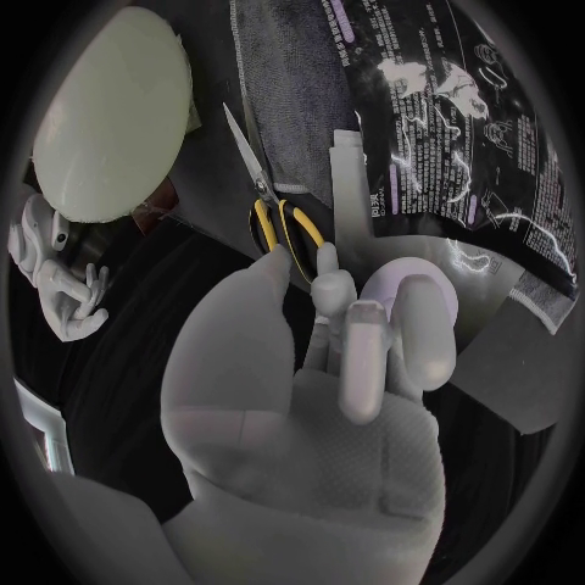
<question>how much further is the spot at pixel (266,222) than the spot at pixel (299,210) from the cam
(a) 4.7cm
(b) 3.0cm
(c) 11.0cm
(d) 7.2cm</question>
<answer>b</answer>
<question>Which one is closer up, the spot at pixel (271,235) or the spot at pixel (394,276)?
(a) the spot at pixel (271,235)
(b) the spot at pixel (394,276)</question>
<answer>b</answer>
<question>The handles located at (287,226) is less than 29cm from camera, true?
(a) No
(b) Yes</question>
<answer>b</answer>
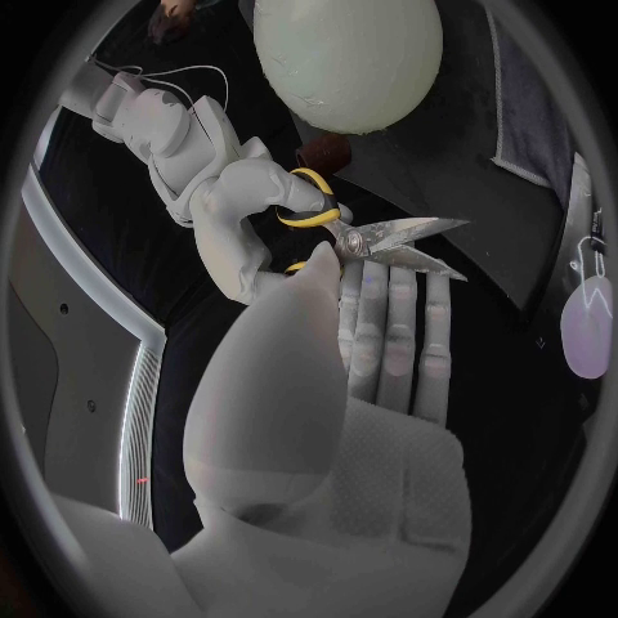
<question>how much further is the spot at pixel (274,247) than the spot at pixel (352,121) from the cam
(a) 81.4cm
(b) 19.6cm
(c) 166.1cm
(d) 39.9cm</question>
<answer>a</answer>
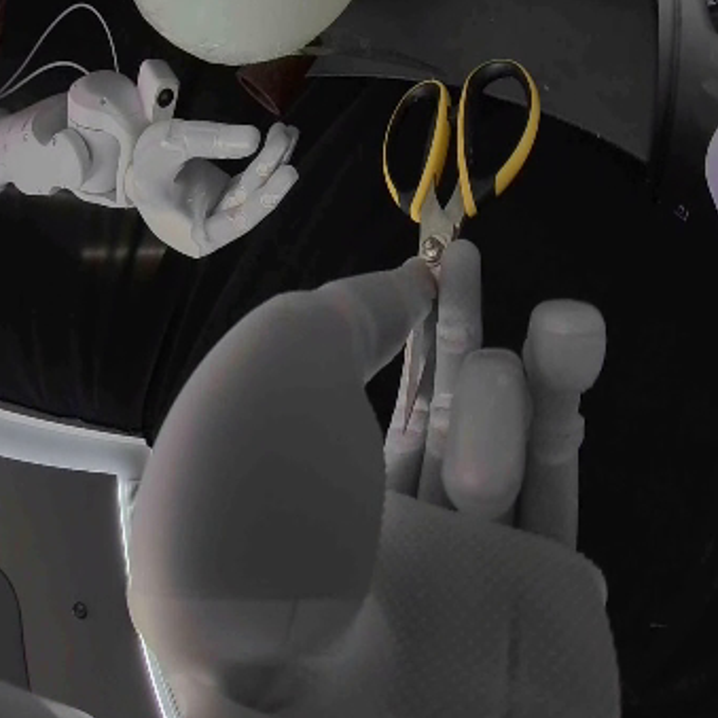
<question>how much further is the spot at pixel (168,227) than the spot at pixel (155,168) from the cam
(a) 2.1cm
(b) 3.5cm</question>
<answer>b</answer>
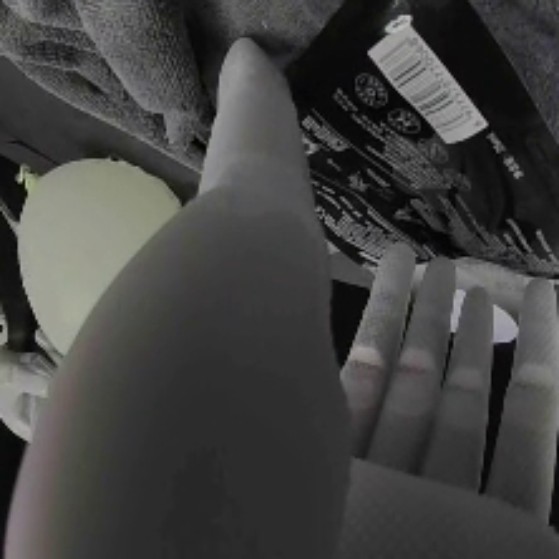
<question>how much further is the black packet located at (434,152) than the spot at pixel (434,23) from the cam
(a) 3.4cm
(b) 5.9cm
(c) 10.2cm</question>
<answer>a</answer>
